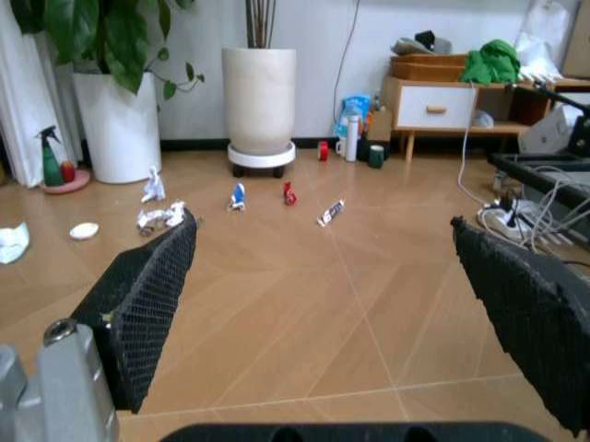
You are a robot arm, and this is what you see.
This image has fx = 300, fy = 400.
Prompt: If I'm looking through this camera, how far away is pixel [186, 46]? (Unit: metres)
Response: 1.821

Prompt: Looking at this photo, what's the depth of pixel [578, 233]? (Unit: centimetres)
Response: 110.0

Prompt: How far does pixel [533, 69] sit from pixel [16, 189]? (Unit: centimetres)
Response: 301.7

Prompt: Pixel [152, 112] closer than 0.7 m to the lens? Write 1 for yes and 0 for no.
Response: 0

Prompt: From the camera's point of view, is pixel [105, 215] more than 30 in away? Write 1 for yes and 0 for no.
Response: 1

